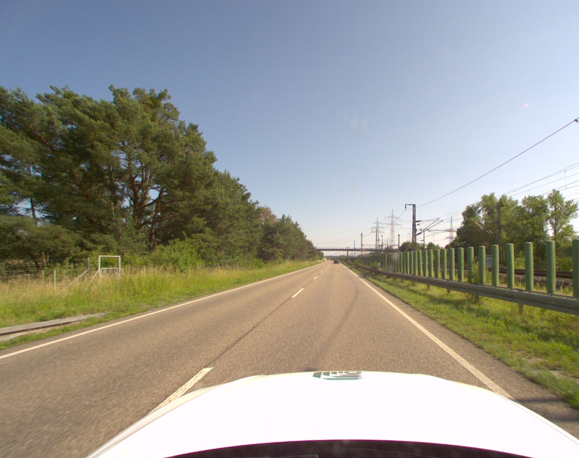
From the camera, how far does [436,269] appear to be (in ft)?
39.2

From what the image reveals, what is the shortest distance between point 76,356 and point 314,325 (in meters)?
4.35

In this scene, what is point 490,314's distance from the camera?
672 centimetres

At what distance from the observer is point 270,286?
1825cm

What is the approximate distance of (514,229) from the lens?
2082 inches

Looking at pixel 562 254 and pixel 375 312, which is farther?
pixel 562 254

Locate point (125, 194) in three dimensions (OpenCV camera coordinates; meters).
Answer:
(-13.10, -2.58, 27.23)

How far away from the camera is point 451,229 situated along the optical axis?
4311cm

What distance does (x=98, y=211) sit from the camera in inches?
951

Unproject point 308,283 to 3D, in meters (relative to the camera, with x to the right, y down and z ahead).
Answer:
(1.35, 3.50, 19.15)

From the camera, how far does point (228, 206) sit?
31178 mm

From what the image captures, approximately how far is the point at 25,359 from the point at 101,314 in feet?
14.5

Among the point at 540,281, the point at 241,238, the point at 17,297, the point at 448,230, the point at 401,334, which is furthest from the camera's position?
the point at 448,230

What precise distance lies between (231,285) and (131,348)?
44.6 ft

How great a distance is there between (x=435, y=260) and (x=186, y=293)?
1183 cm

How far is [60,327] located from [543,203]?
220ft

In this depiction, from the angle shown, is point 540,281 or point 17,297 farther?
point 540,281

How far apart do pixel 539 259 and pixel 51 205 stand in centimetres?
6770

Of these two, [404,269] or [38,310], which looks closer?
[38,310]

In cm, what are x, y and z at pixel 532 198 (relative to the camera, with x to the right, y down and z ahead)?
(4646, -599, 5174)

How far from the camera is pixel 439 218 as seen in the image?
4608 centimetres

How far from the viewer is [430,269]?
12.6 meters

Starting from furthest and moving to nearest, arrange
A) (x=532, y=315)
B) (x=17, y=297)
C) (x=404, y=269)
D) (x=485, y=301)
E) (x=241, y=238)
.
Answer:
(x=241, y=238)
(x=404, y=269)
(x=17, y=297)
(x=485, y=301)
(x=532, y=315)
